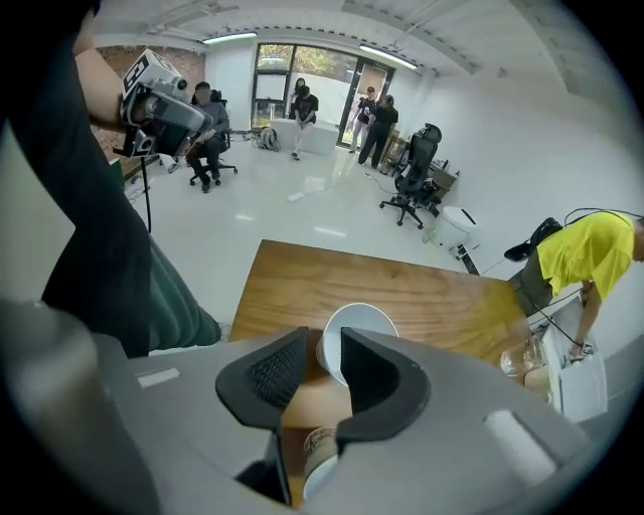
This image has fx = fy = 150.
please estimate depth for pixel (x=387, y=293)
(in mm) 258 mm.
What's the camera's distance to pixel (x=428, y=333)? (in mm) 220 mm.
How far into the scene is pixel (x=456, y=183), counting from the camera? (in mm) 1902 mm.
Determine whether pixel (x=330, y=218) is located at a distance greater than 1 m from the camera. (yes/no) Yes.
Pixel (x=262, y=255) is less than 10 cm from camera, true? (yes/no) No.
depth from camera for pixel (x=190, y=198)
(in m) 1.342 m.
